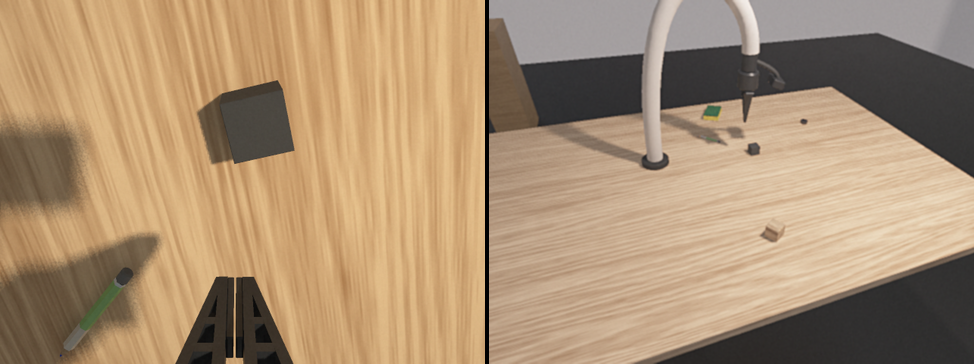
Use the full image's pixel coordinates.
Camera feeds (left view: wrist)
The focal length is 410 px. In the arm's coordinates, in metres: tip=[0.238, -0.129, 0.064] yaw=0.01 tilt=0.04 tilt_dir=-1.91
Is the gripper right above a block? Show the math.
Block: at (256, 121)
Spot straight below the gripper: (238, 169)
Error right in the picture ≈ 0.009 m
Error up in the picture ≈ 0.038 m
Picture right, in the arm's axes = (cos(yaw), sin(yaw)) = (cos(0.01), sin(0.01)) = (1.000, 0.010)
Picture up, in the arm's axes = (-sin(yaw), cos(yaw)) = (-0.010, 1.000)
Move = error right · picture right + error up · picture up = 0.009 · (1.000, 0.010) + 0.038 · (-0.010, 1.000) = (0.009, 0.038) m
New position = tip + move = (0.238, -0.129) + (0.009, 0.038) = (0.247, -0.091) m
Distance to move = √(0.009² + 0.038²) = 0.039 m
Lined up (within 0.02 m)? 0.039 ≥ 0.02, so no
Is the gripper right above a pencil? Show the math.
Pencil: at (97, 309)
Spot straight below the gripper: (238, 169)
Error right in the picture ≈ -0.097 m
Error up in the picture ≈ -0.102 m
Picture right, in the arm's axes = (cos(yaw), sin(yaw)) = (cos(0.01), sin(0.01)) = (1.000, 0.010)
Picture up, in the arm's axes = (-sin(yaw), cos(yaw)) = (-0.010, 1.000)
Move = error right · picture right + error up · picture up = -0.097 · (1.000, 0.010) + (-0.102) · (-0.010, 1.000) = (-0.096, -0.103) m
New position = tip + move = (0.238, -0.129) + (-0.096, -0.103) = (0.142, -0.232) m
Distance to move = √((-0.096)² + (-0.103)²) = 0.141 m
Lined up (within 0.02 m)? 0.141 ≥ 0.02, so no
